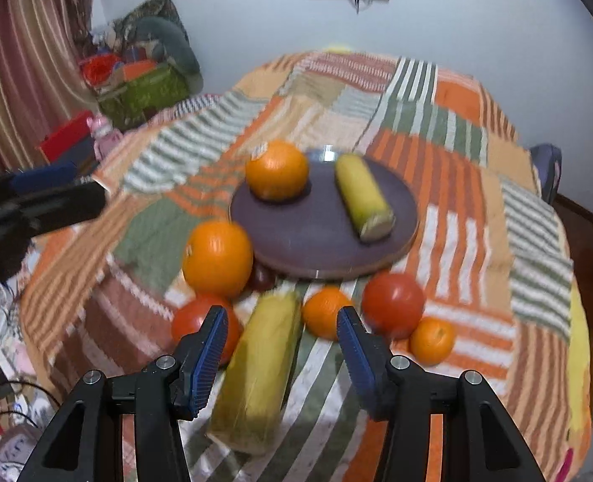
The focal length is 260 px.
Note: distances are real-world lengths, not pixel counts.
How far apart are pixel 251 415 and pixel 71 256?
0.314 m

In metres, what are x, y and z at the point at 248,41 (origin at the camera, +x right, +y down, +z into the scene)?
(-0.242, -1.106, 1.101)

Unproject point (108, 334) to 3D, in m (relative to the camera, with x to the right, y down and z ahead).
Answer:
(-0.157, 0.078, 0.165)

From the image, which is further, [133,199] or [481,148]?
[481,148]

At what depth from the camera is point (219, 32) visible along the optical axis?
3.514 ft

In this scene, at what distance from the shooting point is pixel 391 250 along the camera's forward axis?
0.209m

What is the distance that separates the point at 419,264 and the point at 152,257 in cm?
25.1

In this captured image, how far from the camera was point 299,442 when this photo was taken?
0.116 meters

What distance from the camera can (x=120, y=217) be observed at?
0.273m

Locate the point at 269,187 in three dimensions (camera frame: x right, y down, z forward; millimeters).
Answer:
(-27, -53, 252)

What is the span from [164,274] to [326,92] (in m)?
0.423

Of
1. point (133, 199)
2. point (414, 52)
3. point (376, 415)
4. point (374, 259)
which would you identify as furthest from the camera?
point (414, 52)

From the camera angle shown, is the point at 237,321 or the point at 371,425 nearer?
the point at 371,425

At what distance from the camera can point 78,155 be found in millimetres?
699

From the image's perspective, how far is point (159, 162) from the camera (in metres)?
0.348

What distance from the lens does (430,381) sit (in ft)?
0.226

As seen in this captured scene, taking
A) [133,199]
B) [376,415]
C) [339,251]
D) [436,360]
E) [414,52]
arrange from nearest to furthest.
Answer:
[376,415] < [436,360] < [339,251] < [133,199] < [414,52]

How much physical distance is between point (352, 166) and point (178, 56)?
1.515 m

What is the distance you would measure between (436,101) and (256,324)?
20.66 inches

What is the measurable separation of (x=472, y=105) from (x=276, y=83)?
1.415 feet

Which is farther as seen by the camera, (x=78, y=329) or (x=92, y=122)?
(x=92, y=122)

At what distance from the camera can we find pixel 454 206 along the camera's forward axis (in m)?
0.252

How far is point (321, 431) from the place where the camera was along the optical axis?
122 mm
